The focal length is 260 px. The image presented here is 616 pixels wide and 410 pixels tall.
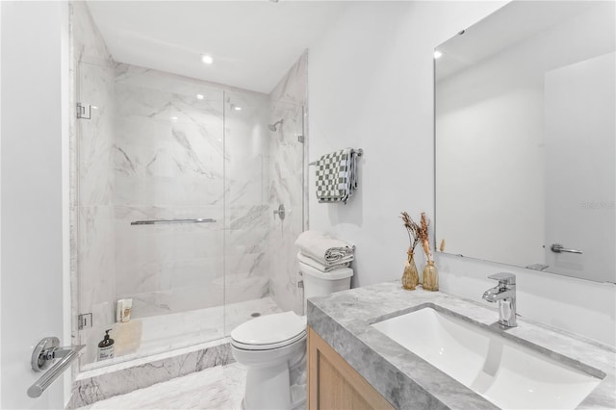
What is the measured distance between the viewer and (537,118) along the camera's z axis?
80 centimetres

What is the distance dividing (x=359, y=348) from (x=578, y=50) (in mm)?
1018

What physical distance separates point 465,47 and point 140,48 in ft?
7.92

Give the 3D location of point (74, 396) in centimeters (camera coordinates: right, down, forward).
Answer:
(-136, 111, 152)

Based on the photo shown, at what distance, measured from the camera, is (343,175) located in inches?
60.9

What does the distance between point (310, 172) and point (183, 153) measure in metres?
1.25

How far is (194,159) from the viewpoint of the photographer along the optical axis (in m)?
2.47

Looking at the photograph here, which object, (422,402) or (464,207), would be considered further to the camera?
(464,207)

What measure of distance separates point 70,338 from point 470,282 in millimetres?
2117

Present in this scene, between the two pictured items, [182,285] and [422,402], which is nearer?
[422,402]

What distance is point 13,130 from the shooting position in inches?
17.1

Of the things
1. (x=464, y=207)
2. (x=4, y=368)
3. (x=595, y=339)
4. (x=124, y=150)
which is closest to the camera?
(x=4, y=368)

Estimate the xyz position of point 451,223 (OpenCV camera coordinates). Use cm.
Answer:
(57, 7, 104)

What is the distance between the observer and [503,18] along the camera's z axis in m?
0.87

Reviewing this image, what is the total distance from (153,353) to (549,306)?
86.4 inches

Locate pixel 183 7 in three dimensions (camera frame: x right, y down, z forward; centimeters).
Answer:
(-82, -130, 171)

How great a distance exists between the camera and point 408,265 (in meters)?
1.12

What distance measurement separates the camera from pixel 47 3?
531 mm

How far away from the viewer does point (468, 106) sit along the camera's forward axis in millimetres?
994

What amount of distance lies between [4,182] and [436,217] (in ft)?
4.00

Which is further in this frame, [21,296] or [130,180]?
[130,180]

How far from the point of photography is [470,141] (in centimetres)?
99

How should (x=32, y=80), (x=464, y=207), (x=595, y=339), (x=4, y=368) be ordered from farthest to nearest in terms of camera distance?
(x=464, y=207)
(x=595, y=339)
(x=32, y=80)
(x=4, y=368)
